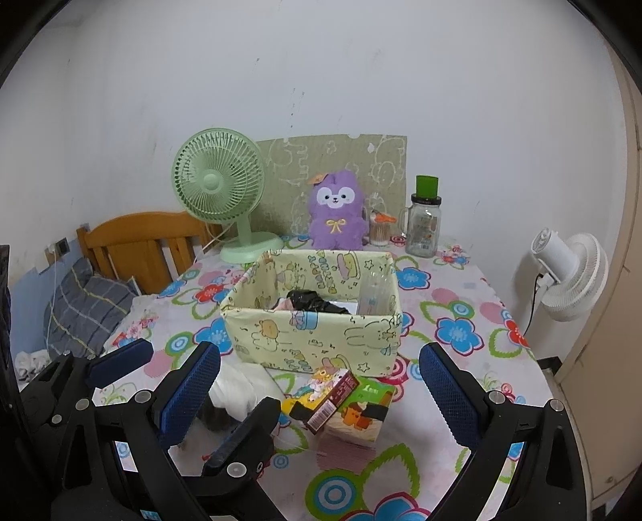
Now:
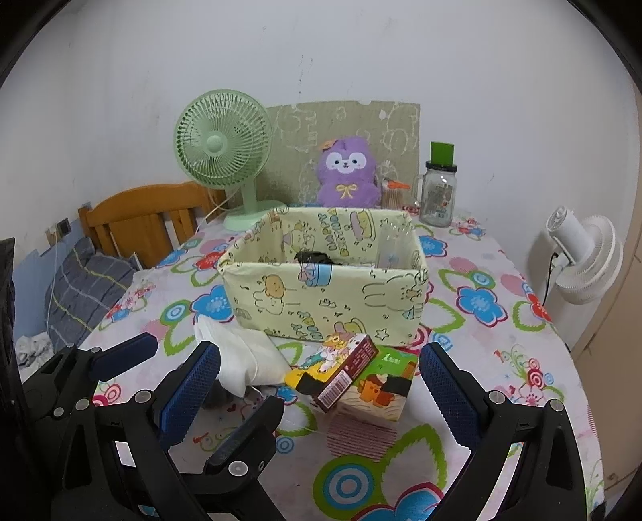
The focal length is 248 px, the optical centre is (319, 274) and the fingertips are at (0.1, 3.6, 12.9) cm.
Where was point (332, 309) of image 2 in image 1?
[320, 347]
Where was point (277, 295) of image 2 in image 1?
[272, 336]
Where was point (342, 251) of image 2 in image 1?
[330, 288]
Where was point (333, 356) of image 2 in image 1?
[320, 387]
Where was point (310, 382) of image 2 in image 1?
[301, 409]
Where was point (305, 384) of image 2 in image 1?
[297, 411]
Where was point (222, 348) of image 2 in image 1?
[226, 380]
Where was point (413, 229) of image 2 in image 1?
[393, 271]
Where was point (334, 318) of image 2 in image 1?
[321, 355]
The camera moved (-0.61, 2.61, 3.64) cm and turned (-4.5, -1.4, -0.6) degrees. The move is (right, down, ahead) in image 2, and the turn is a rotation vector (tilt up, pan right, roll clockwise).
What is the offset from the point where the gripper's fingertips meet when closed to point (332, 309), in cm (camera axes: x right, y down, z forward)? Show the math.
Same point in image 1: (320, 347)
Lens distortion: too large to triangulate
Depth by eye ≈ 22.5 cm
Right of the camera = (x − centre x) × depth ÷ focal length = (332 − 319) × 22.5 ÷ 248 = 1.2 cm
Down from the camera = (y − centre y) × depth ÷ focal length = (309 − 274) × 22.5 ÷ 248 = 3.2 cm
From the fingertips = (right, down, depth) − fingertips = (1.2, 3.2, 22.5) − (0.1, 3.6, 12.9) = (1.1, -0.4, 9.6) cm
Between the fingers? no
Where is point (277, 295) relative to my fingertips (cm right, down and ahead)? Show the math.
Same point in image 1: (272, 336)
Lens distortion: too large to triangulate
Depth by eye ≈ 22.6 cm
Right of the camera = (x − centre x) × depth ÷ focal length = (277 − 319) × 22.6 ÷ 248 = -3.8 cm
Down from the camera = (y − centre y) × depth ÷ focal length = (295 − 274) × 22.6 ÷ 248 = 1.9 cm
From the fingertips = (right, down, depth) − fingertips = (-3.8, 1.9, 22.6) − (0.1, 3.6, 12.9) = (-3.9, -1.7, 9.7) cm
Between the fingers? no
